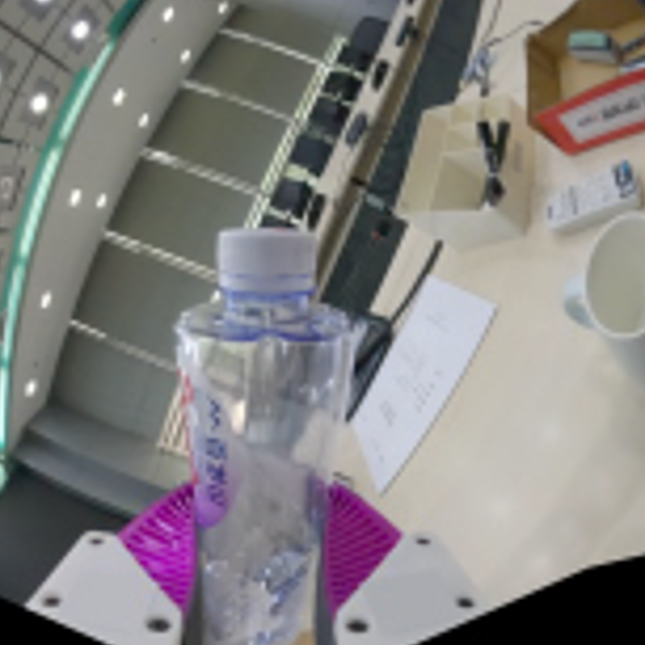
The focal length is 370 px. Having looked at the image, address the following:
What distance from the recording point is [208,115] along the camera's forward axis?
4.861m

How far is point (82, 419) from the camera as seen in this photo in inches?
176.23

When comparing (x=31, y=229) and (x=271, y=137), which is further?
(x=271, y=137)

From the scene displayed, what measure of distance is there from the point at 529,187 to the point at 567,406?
28.7 centimetres

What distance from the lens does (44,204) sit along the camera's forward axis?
8.636 feet

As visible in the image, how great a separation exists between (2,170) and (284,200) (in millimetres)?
3625

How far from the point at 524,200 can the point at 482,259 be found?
4.33 inches

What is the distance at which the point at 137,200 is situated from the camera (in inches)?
186.47

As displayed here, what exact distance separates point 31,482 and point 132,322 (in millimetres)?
2780

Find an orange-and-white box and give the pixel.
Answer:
(617, 90)

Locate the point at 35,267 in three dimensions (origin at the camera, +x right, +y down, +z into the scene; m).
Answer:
(-2.921, -0.621, 2.933)

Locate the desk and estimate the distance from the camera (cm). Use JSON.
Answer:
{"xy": [507, 250], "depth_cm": 43.1}

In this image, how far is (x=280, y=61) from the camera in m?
4.997

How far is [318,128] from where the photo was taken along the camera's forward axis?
5.026 metres

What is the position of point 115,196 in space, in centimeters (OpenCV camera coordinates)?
(-288.4, -187.7, 446.5)

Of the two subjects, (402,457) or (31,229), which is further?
(31,229)

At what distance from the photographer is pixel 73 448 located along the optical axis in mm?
3792

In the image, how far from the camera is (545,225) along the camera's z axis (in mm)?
339

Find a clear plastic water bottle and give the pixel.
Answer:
[263, 419]

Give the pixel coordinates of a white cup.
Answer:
(630, 292)

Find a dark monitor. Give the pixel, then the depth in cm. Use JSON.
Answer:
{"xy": [377, 343], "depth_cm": 65.7}

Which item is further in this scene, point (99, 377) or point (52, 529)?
point (99, 377)
